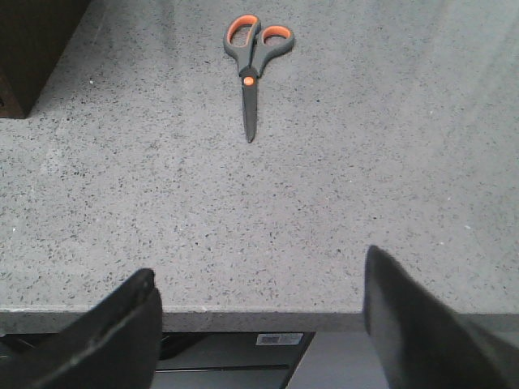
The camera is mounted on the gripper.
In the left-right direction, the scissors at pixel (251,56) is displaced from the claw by one centimetre left.
